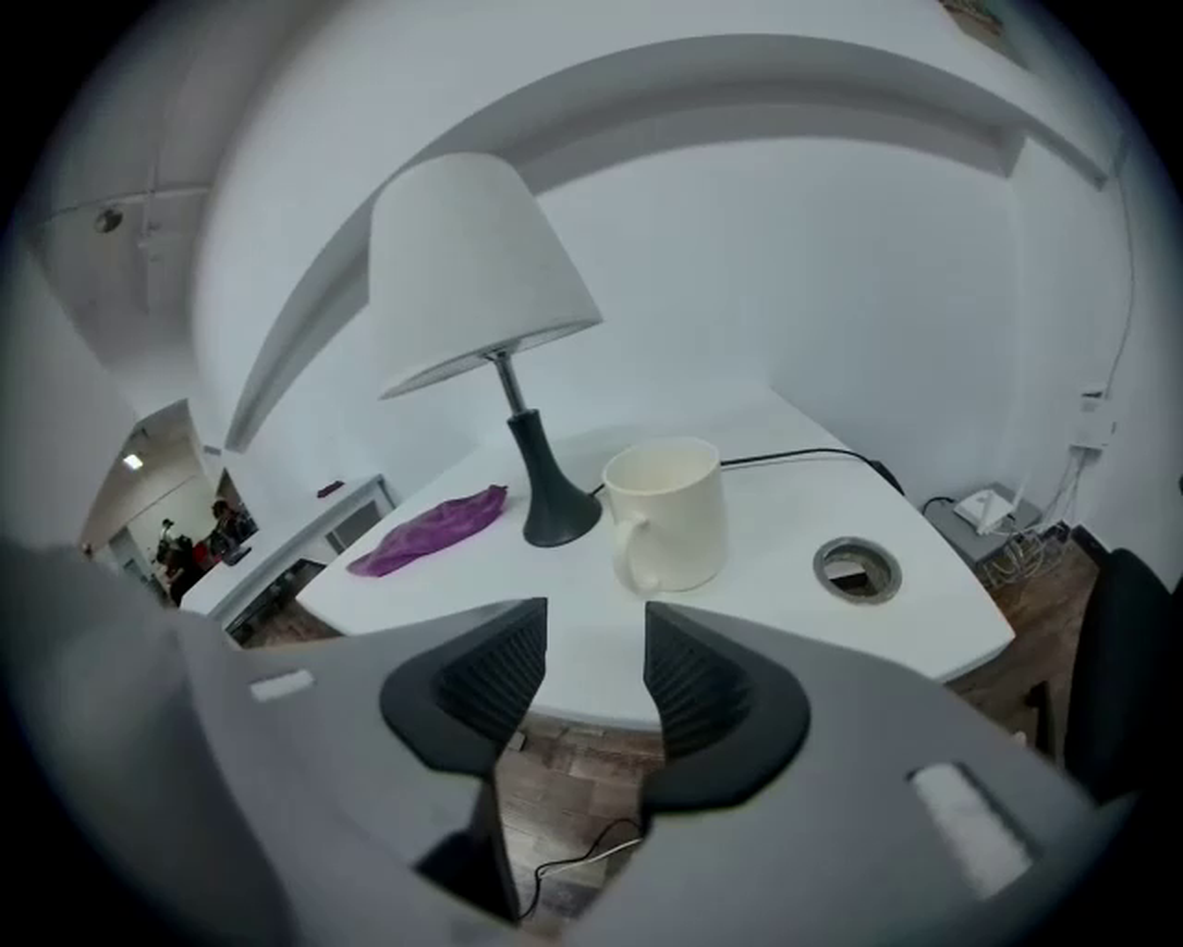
Give me the direct distance from the cup near x=666, y=515 to the lamp near x=483, y=278.
(1) 5 cm
(2) 9 cm
(3) 19 cm
3

Along whichever side is longest, how long is the cup near x=666, y=515?
(1) 12 cm
(2) 6 cm
(3) 3 cm
(4) 22 cm
1

